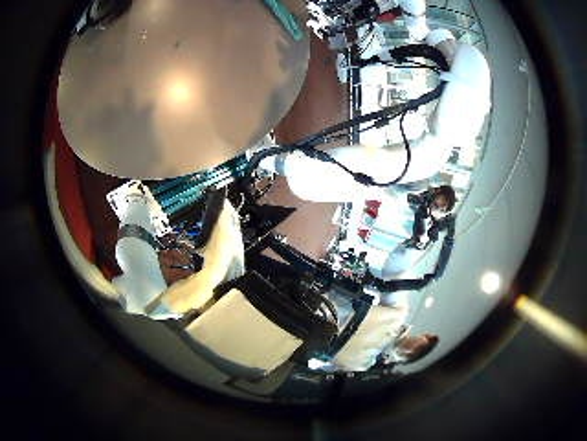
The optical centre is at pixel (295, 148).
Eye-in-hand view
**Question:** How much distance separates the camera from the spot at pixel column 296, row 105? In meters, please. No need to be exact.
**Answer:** 1.62 meters

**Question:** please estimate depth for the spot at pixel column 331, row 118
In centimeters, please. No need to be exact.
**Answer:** 236 centimeters

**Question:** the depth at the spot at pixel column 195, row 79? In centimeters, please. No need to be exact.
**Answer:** 24 centimeters

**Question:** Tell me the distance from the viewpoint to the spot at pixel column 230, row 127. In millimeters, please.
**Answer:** 336 millimeters

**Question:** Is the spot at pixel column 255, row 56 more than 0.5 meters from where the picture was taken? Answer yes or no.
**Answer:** no

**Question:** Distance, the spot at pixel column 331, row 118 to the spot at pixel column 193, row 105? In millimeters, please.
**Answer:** 2307 millimeters

